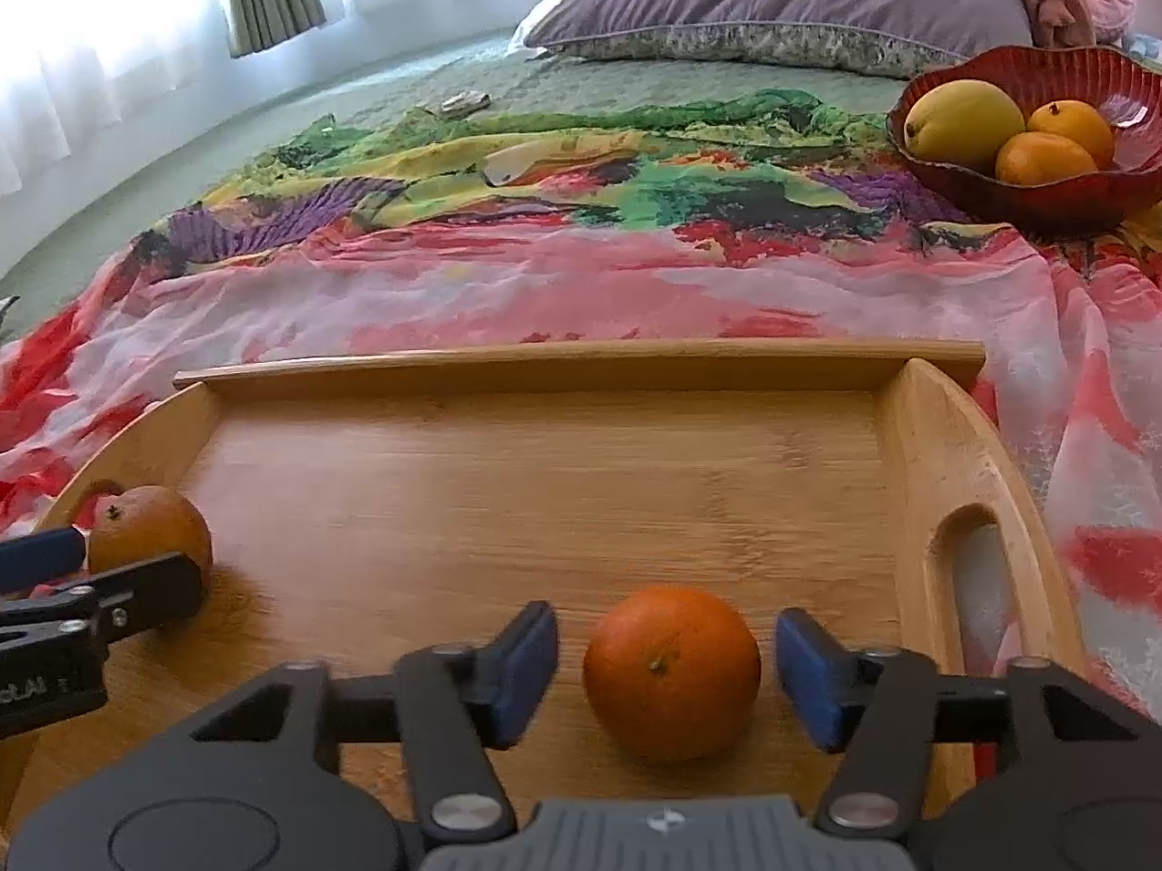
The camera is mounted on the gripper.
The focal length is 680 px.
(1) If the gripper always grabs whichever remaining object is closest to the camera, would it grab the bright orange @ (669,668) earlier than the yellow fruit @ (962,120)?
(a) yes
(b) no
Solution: (a)
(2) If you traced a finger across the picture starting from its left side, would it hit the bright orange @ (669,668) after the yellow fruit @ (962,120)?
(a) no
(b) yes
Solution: (a)
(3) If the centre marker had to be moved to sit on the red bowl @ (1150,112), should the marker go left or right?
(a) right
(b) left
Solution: (a)
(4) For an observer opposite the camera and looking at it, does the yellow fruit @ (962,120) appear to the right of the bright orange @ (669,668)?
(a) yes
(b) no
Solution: (b)
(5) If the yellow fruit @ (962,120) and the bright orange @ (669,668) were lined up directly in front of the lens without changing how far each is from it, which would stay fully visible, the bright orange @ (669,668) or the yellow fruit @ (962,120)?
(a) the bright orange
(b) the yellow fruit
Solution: (a)
